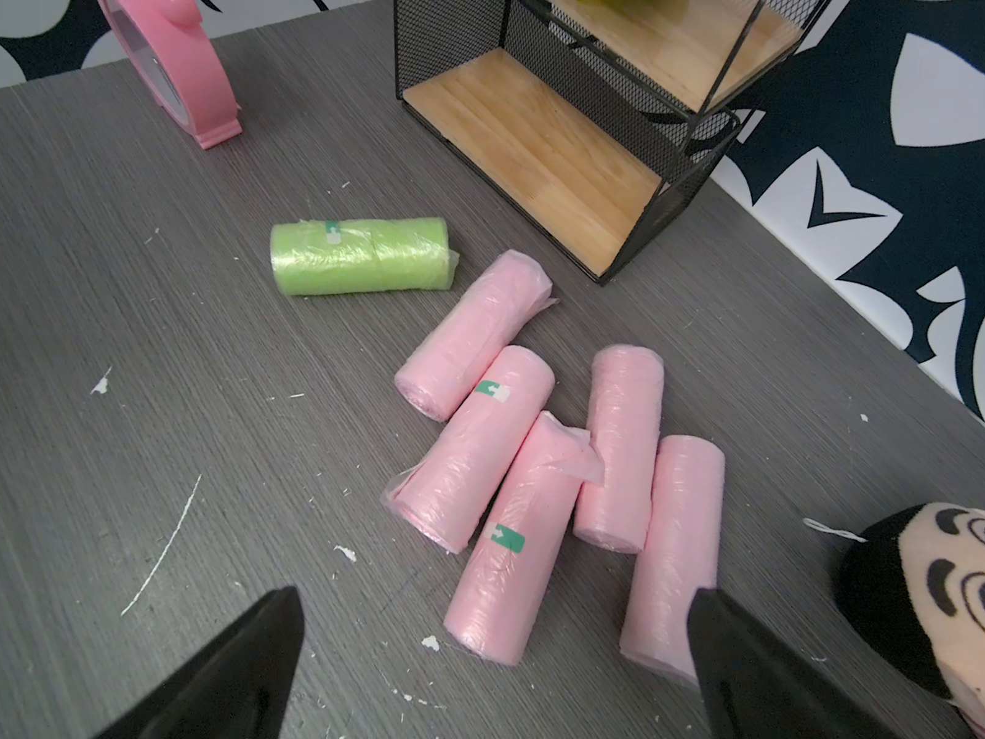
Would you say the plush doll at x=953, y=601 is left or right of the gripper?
Right
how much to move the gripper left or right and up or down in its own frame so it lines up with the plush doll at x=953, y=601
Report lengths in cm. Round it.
Right 26cm, down 13cm
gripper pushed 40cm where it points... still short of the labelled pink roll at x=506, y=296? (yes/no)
No
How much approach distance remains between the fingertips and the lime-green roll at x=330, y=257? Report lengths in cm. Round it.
25cm
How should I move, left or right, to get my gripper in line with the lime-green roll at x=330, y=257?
Left
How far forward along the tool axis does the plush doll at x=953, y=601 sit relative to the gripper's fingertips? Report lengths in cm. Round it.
10cm
